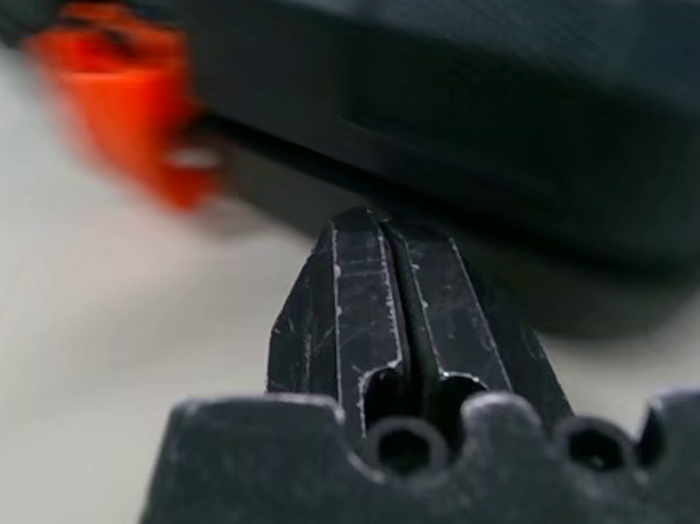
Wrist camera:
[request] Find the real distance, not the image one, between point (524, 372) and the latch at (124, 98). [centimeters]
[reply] About 8.5 cm.
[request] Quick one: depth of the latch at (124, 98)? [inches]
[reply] About 4.4 in.
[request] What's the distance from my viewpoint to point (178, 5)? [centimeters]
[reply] About 10.1 cm.
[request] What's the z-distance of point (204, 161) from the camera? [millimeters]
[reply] About 126 mm.
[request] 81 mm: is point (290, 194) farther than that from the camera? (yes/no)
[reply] Yes.
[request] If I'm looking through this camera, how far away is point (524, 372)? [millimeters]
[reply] About 64 mm.
